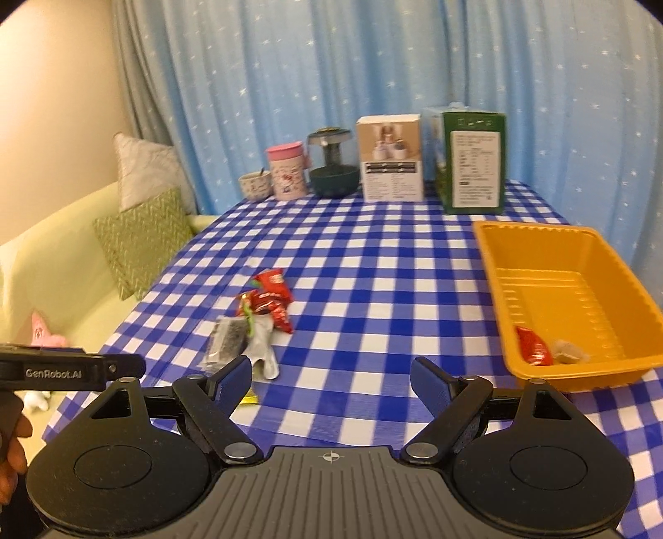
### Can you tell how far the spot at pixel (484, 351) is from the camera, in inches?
11.5 in.

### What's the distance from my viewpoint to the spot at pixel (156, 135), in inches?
Close to 51.7 in.

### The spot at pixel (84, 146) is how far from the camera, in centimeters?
Around 102.6 cm.

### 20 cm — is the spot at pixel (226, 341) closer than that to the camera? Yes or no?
no

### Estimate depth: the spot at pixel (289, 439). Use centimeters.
It's about 24.7 cm away.

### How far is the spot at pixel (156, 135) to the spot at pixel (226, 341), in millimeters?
My estimate is 1535 mm.

